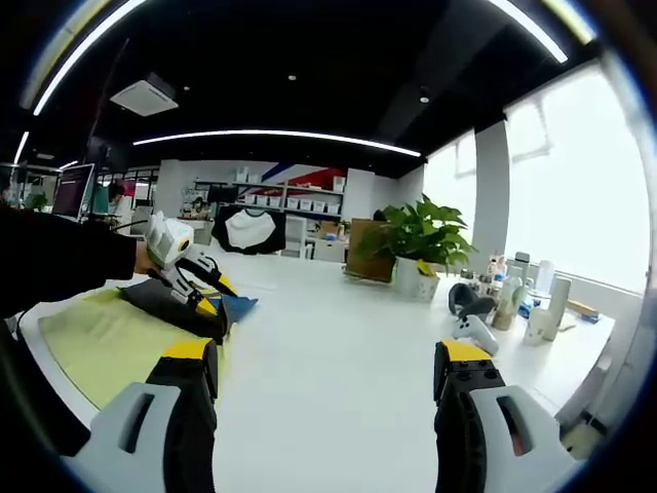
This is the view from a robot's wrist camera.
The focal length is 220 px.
How far into the scene is the spot at (447,169), counting from the camera? -> 3.11 metres
What is the distance between the spot at (327,256) and the spot at (297,202), measured point to point? -> 2.58 metres
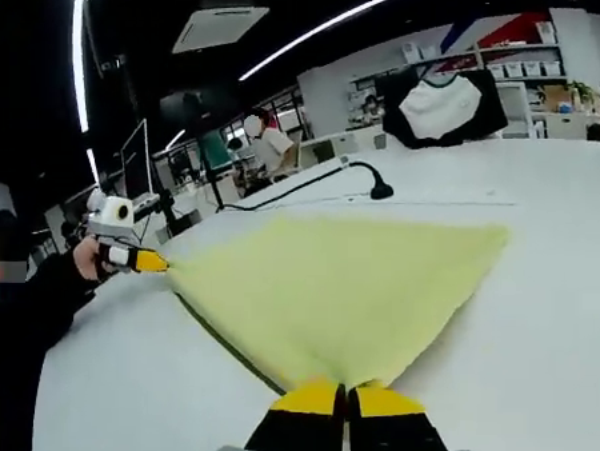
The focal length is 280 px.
How far into the scene is the spot at (176,295), counting from the camera? -> 0.33 metres
What is the distance between the spot at (527,234) and the spot at (410,132), measured point to point? -> 0.82 metres
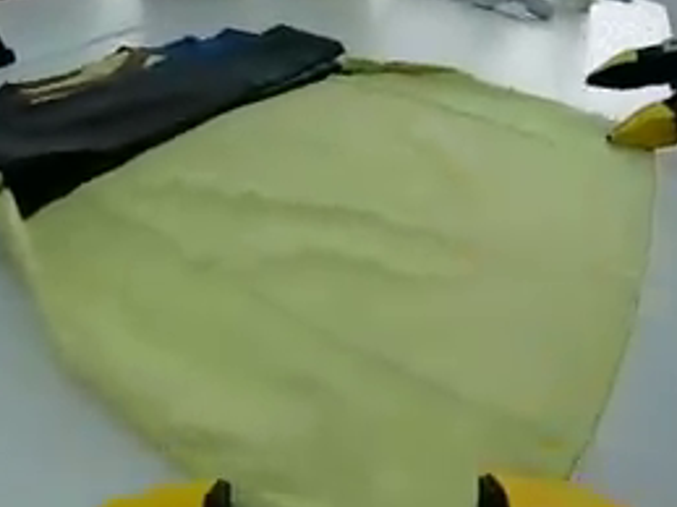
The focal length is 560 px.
How far into the scene is the spot at (168,497), counting from the camera? -> 0.10 metres
What is the distance between the spot at (576,223) and the spot at (82,495), measured point to point? -> 0.24 metres
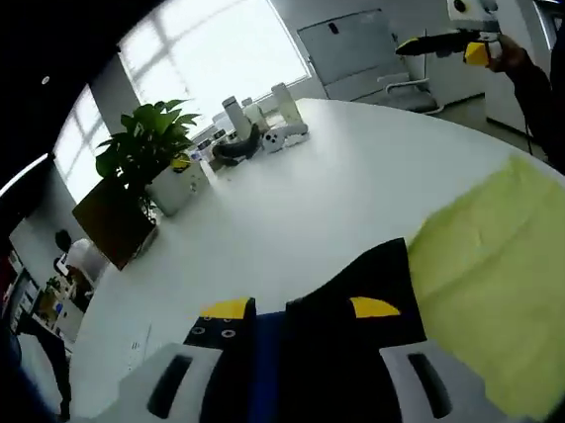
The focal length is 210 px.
How far into the scene is the spot at (245,86), counting from the camera? -> 1.80 metres
What is the distance between the spot at (176,244) and the spot at (220,122), measured point to point? -> 1.32 metres
